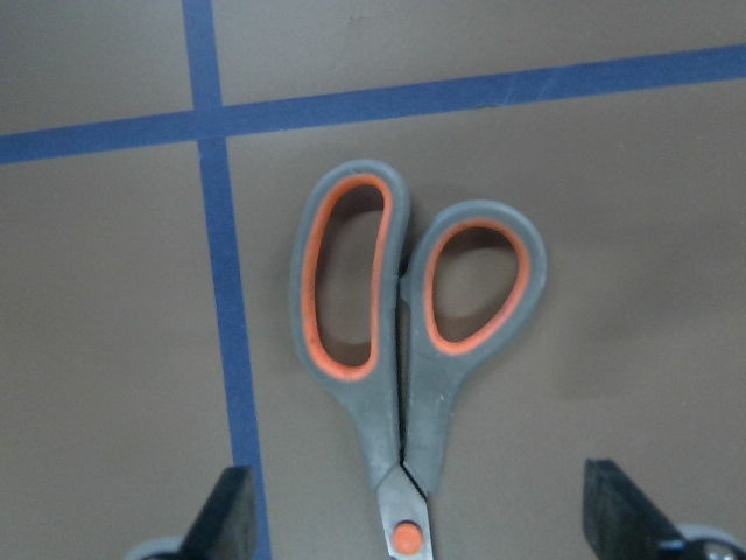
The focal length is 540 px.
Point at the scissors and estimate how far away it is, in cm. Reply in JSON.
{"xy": [402, 463], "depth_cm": 17.5}
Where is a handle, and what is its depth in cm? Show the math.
Location: (364, 387)
Edges: (291, 320), (394, 324)
Apparent size = √((394 − 291)² + (324 − 320)²) = 103 px
Real size ≈ 3.4 cm
Distance from the camera = focal length × real size ÷ apparent size = 540 × 3.4 ÷ 103 = 17.8 cm
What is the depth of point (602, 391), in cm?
17.2
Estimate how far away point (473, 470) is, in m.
0.178
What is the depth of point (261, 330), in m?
0.183
